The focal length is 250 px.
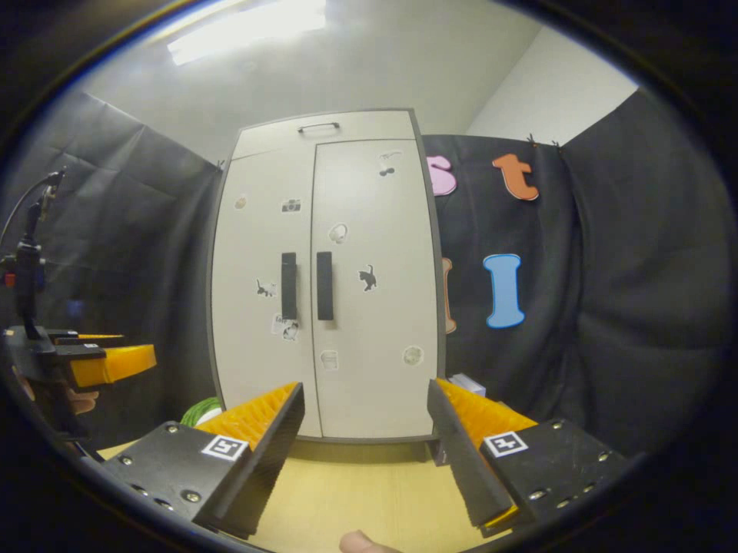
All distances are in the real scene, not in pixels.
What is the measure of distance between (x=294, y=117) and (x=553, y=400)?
170.7 centimetres

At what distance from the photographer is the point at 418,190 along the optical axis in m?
0.530

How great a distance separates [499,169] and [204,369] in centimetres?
167.2

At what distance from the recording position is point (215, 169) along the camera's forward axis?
111.5 centimetres

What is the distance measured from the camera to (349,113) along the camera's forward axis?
586mm

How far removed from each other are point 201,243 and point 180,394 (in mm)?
779

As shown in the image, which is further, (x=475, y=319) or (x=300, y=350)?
(x=475, y=319)

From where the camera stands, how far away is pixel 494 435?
0.235 ft

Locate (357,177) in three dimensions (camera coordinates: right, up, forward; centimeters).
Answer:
(-2.7, 26.4, 54.0)

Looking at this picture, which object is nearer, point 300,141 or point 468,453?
point 468,453

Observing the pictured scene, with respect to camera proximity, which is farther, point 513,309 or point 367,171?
point 513,309

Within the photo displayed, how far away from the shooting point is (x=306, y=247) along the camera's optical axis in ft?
1.681

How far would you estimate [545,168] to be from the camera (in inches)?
35.22

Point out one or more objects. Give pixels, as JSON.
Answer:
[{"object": "cable", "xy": [12, 213]}]

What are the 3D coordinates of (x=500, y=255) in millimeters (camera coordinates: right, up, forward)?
(540, 101, 914)

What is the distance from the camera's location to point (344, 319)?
1.594 ft

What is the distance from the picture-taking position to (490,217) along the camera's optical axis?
0.936m

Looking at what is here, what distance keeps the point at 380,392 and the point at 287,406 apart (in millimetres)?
403
